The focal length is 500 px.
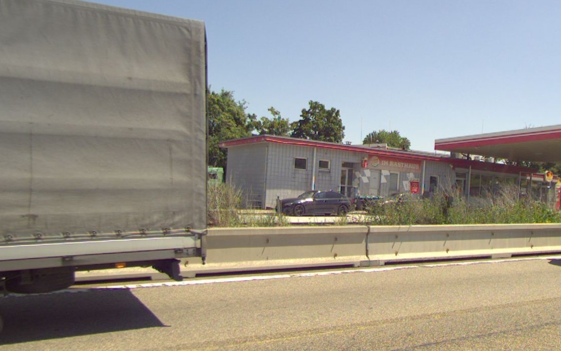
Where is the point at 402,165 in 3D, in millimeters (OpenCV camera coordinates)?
(9261, -751, 36735)

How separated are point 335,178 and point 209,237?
2893 centimetres

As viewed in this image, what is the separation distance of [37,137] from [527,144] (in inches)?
1454

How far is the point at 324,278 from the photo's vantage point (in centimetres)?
829

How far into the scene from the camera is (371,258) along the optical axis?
1023cm

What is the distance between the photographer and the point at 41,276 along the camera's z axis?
5126mm

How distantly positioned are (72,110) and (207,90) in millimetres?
1368

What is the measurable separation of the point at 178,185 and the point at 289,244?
4306mm

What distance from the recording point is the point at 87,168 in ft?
16.9

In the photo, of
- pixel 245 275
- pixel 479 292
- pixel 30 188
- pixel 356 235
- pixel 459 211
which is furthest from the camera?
pixel 459 211

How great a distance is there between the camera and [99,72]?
5.17m

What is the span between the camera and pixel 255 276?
8485 millimetres

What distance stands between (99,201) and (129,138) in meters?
0.69

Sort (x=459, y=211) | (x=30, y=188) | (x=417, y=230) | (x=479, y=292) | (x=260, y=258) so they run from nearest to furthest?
(x=30, y=188), (x=479, y=292), (x=260, y=258), (x=417, y=230), (x=459, y=211)

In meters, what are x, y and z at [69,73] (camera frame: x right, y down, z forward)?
(-2.04, -0.95, 5.07)

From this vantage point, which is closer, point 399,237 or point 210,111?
point 210,111

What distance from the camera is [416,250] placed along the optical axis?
1079cm

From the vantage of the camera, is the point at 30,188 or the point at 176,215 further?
the point at 176,215

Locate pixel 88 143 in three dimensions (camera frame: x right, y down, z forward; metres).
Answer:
(-1.89, -0.30, 5.15)

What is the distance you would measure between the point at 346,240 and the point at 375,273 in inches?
51.3

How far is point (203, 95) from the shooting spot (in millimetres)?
5630

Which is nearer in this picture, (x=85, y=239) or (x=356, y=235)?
(x=85, y=239)

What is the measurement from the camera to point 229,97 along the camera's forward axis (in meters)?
5.76
